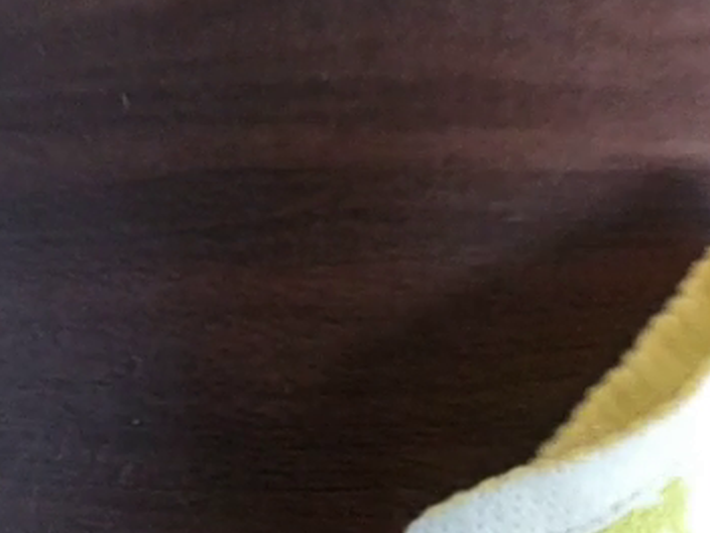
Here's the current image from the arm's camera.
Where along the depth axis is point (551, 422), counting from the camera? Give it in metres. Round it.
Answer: Roughly 0.11 m.
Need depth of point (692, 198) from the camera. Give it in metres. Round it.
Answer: About 0.11 m from the camera.
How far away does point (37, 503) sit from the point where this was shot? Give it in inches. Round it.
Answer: Maybe 4 in.
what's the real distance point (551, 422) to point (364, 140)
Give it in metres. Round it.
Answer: Best guess: 0.06 m.
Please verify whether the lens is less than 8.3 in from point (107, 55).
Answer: yes
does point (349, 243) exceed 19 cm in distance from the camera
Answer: no
